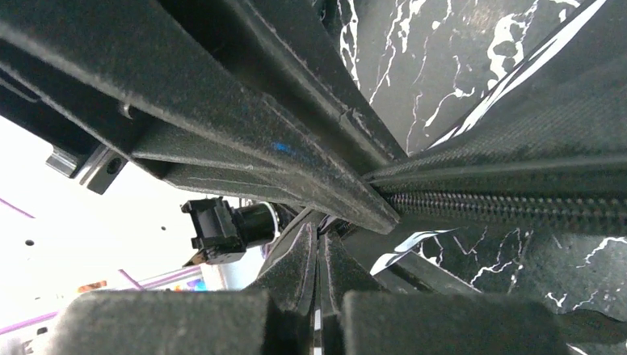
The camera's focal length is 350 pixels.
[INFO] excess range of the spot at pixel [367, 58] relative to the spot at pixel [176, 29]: 10.9 inches
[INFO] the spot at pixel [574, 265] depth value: 8.5 inches
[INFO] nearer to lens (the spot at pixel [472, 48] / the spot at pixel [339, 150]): The spot at pixel [339, 150]
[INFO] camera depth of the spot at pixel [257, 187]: 4.5 inches
